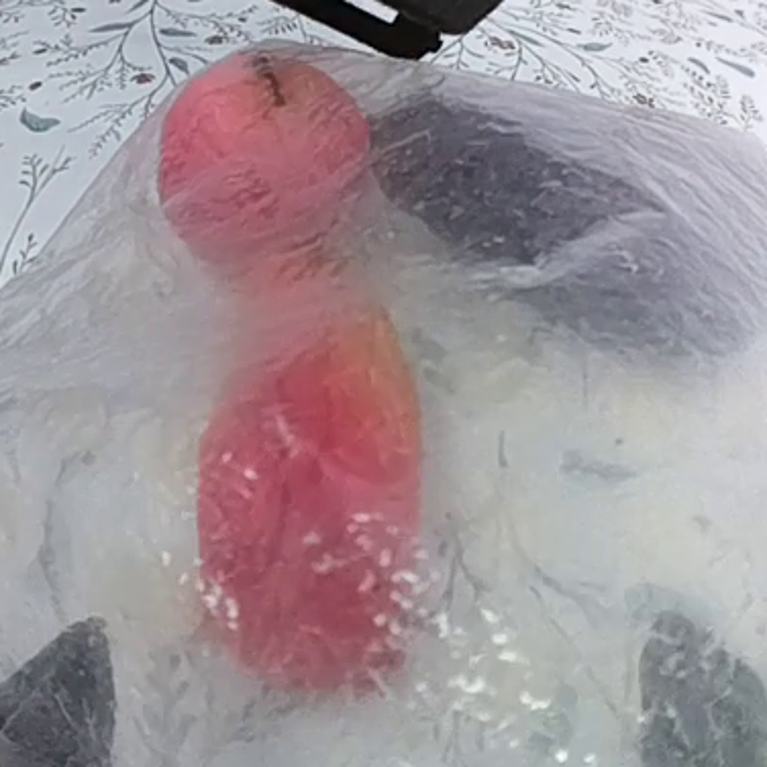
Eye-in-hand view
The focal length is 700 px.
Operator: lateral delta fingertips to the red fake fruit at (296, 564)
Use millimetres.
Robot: Left by 16 mm.
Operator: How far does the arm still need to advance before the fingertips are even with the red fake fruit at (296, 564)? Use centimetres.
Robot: 4.0 cm.
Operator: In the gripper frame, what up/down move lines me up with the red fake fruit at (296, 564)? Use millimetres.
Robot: Down by 21 mm.
